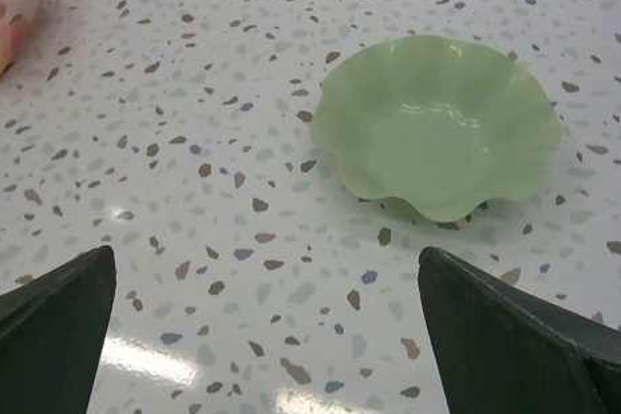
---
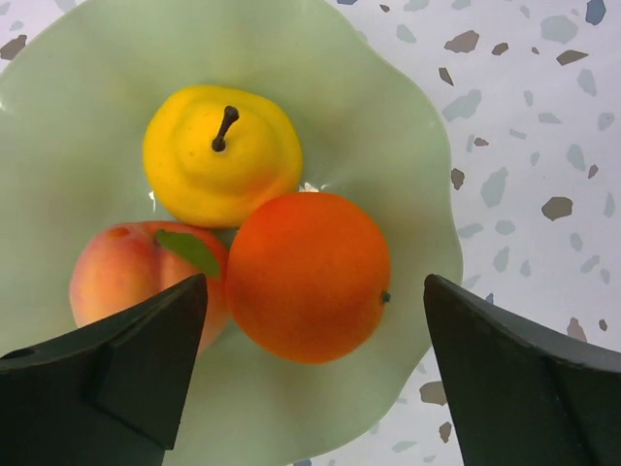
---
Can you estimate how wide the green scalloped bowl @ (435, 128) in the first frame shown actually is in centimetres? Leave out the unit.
21.8

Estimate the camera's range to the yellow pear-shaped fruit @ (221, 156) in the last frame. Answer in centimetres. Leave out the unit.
15.3

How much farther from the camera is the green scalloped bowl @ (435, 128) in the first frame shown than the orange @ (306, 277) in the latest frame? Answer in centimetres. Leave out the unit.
41.2

